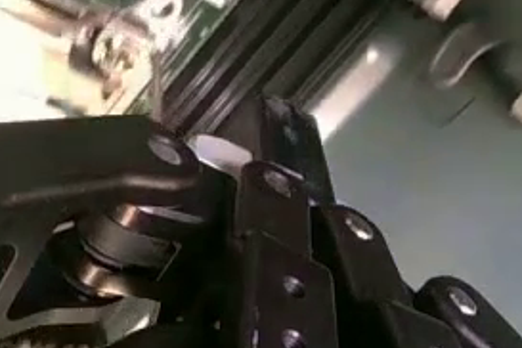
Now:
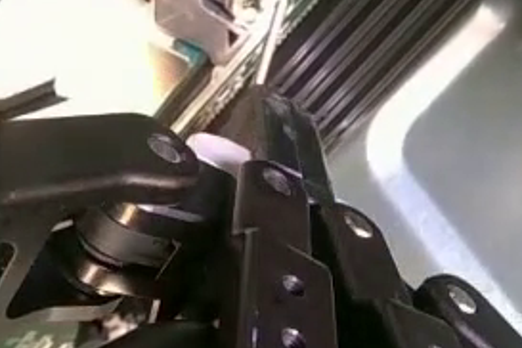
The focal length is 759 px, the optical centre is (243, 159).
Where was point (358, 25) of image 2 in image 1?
[240, 73]
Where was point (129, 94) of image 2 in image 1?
hidden
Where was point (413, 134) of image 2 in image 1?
hidden
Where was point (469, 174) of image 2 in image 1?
hidden
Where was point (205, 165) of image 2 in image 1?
on the gripper
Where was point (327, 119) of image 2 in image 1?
hidden
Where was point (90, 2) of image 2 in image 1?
out of view
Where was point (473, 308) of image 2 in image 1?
on the gripper
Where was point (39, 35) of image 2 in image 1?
out of view
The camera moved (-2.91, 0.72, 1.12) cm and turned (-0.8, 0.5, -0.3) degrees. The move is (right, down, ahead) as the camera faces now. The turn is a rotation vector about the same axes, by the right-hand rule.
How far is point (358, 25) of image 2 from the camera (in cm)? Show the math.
In image 1: (240, 73)
Lens distortion: small
With the camera's turn undone = (240, 73) rotated by (0.8, -0.5, 0.3) degrees = (234, 62)
Disparity in x = 234 - 358 = -124 px
Pixels from centre = 234 - 243 = -9 px
Depth = (focal length · move right - pixels from centre · move ahead) / disparity = (759 · (-2.91) - (-9) · 1.12) / (-124) = (-2208.69 - (-10.08)) / (-124) = -2198.61 / (-124) = 17.7 cm
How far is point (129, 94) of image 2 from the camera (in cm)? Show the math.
In image 1: hidden, so can't triangulate
Depth by eye ≈ 15.1 cm
